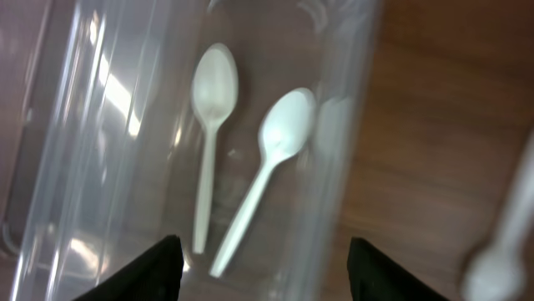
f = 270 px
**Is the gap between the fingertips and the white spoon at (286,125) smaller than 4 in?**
nope

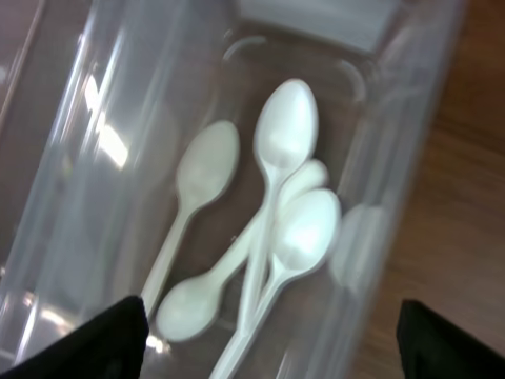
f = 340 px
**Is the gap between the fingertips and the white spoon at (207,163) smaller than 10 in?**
yep

